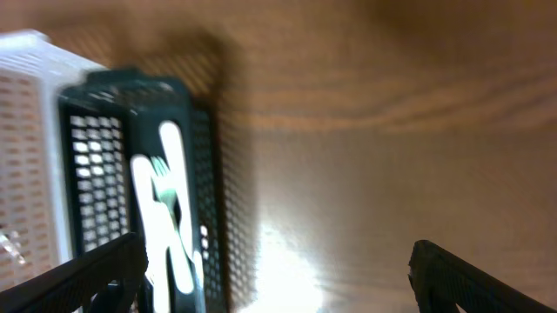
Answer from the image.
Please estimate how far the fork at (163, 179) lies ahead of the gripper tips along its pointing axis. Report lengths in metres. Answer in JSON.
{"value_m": 0.204}
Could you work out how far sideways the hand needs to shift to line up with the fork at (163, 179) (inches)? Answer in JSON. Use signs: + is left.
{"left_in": 5.0}
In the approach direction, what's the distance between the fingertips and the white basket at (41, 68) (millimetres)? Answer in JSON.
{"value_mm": 283}
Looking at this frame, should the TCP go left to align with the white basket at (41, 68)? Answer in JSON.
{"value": true}
